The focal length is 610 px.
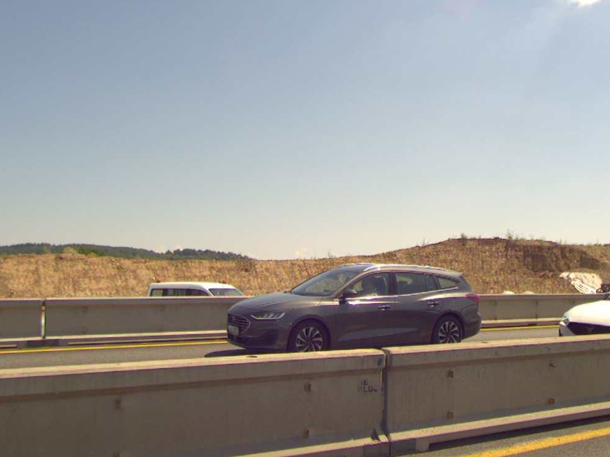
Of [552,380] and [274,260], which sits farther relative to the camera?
[274,260]

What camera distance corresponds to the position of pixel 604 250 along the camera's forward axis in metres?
65.2

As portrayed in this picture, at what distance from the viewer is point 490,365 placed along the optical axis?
5.30 meters

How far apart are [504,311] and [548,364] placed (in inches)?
397

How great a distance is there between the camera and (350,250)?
65.3 meters

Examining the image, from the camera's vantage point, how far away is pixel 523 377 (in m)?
5.50

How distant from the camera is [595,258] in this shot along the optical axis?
6261 centimetres

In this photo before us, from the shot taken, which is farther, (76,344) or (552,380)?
(76,344)

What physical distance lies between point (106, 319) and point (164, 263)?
4755 centimetres

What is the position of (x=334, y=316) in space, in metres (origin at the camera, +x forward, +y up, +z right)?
(9.37, -1.32, 0.47)

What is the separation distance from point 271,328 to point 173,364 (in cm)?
170

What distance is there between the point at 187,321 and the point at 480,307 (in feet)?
17.9

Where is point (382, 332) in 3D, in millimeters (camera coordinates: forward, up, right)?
(9771, -1644, 1274)

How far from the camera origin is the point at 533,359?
5543mm

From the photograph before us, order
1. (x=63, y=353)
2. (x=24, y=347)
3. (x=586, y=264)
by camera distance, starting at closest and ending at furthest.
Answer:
(x=63, y=353)
(x=24, y=347)
(x=586, y=264)

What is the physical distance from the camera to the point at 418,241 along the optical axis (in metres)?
67.4

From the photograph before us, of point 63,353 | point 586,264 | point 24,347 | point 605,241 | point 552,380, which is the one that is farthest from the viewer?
point 605,241

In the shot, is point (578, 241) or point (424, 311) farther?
point (578, 241)

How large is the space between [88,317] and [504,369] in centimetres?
788

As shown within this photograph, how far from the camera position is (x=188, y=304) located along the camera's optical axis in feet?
38.2

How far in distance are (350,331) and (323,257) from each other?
54451mm

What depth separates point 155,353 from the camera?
9.40 metres

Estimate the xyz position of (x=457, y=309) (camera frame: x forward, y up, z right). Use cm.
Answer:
(1057, -138, 271)
